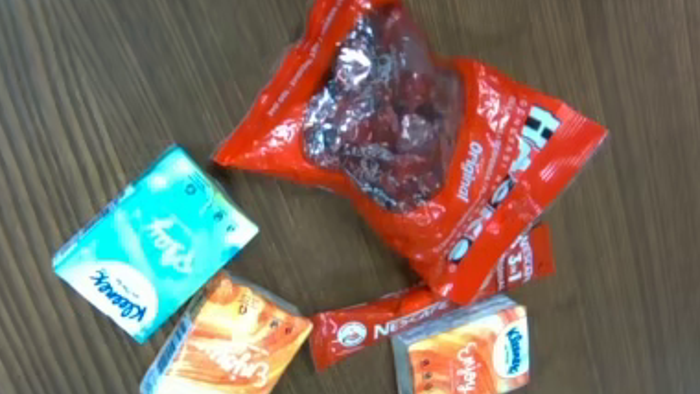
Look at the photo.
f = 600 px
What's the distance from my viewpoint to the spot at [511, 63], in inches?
13.0 inches

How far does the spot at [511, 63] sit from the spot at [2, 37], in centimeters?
24.5 centimeters

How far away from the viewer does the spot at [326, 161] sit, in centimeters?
25.8 centimeters

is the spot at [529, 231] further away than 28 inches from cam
no

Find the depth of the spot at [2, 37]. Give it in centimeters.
23.4 centimeters

